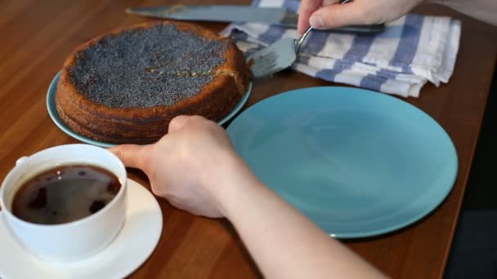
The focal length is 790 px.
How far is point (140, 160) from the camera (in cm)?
74.3
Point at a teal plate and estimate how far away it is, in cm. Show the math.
Location: (348, 157)
Opposite edges: (229, 128), (453, 183)
Size in pixels = √((453 − 229)² + (183 − 128)²) = 231 px
Actual size ≈ 23.1 cm
Distance = focal length × actual size / size in pixels = 790 × 23.1 / 231 = 79.0 cm
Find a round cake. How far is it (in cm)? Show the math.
Location: (149, 81)
Opposite edges: (55, 99), (245, 64)
Size in pixels = √((245 − 55)² + (99 − 64)²) = 193 px
Actual size ≈ 20.4 cm
Distance = focal length × actual size / size in pixels = 790 × 20.4 / 193 = 83.5 cm
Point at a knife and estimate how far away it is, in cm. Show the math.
Location: (234, 15)
Opposite edges: (126, 10), (383, 24)
Size in pixels = √((383 − 126)² + (24 − 10)²) = 257 px
Actual size ≈ 32.1 cm
Distance = focal length × actual size / size in pixels = 790 × 32.1 / 257 = 98.7 cm
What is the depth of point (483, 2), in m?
0.912
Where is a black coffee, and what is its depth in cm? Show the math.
Location: (64, 194)
Opposite edges: (12, 207), (118, 181)
Size in pixels = √((118 − 12)² + (207 − 181)²) = 109 px
Actual size ≈ 9.4 cm
Distance = focal length × actual size / size in pixels = 790 × 9.4 / 109 = 68.1 cm
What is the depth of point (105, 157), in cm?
69.6
